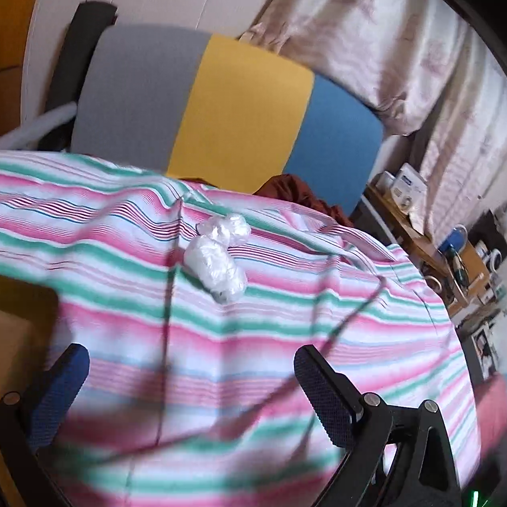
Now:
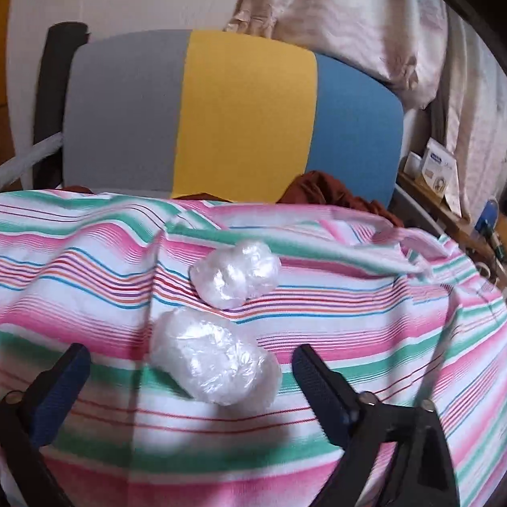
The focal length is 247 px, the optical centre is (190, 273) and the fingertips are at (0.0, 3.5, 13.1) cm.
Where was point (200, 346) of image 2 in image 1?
[212, 253]
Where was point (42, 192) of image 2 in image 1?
[86, 157]
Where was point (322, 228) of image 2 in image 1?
[281, 215]
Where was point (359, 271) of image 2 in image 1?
[303, 246]
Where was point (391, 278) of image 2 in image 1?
[326, 255]
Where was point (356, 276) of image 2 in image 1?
[301, 249]
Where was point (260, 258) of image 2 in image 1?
[239, 224]
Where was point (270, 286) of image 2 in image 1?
[243, 241]
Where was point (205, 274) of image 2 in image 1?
[207, 228]
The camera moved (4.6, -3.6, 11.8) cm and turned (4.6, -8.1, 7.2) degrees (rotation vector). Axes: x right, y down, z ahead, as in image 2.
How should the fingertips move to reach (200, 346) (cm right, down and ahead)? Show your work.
Same point in image 1: (212, 253)
Lens distortion: small
Corrected for the turn = (212, 253) rotated by (-4.6, 8.1, -7.2) degrees = (246, 268)
Disparity in y = 268 - 346 = -78 px
Pixels from centre = 268 - 273 = -5 px
Depth = (focal length * move down - pixels from centre * move ahead) / disparity = (247 * (-3.6) - (-5) * 11.8) / (-78) = (-889.2 - (-59)) / (-78) = -830.2 / (-78) = 10.6 cm
Right of the camera ~ 0.4 cm
Down from the camera ~ 3.3 cm
Offset = (right, down, depth) - fingertips = (0.4, 3.3, 10.6) - (0.0, 3.5, 13.1) = (0.4, -0.2, -2.5) cm
Between the fingers? yes
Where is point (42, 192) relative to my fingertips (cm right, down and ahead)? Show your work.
Same point in image 1: (86, 157)
Lens distortion: too large to triangulate
Depth ~ 23.3 cm
Right of the camera ~ -16.8 cm
Down from the camera ~ -9.2 cm
Offset = (right, down, depth) - fingertips = (-16.8, -9.2, 23.3) - (0.0, 3.5, 13.1) = (-16.8, -12.7, 10.2) cm
Between the fingers? no
